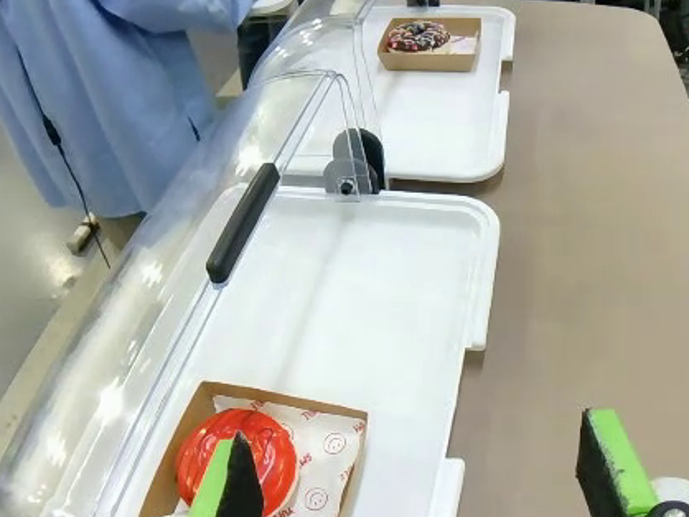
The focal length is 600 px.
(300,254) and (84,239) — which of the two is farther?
(84,239)

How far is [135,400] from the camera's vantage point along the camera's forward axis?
0.312 meters

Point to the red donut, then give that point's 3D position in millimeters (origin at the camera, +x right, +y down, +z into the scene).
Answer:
[277, 453], at (-49, 142, 419)

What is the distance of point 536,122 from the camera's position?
0.707m

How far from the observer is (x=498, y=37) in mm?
847

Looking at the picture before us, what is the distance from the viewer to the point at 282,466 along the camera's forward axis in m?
0.413

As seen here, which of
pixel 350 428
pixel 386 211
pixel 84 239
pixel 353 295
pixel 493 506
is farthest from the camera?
pixel 84 239

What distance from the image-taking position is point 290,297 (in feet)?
1.818

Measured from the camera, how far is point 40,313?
1818 mm

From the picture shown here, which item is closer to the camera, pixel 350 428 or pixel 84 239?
pixel 350 428

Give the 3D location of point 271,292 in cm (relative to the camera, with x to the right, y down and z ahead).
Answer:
(-6.9, 3.2, 56.2)

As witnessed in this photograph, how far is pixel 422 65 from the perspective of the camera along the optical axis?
802 millimetres

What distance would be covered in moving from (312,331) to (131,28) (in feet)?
1.568

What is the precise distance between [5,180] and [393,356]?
2.546 m

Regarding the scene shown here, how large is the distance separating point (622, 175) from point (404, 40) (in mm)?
373

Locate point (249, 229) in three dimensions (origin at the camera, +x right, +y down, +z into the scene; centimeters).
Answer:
(-5.6, -1.7, 35.1)

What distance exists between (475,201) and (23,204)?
2244 mm

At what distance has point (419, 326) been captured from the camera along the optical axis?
51.4 cm
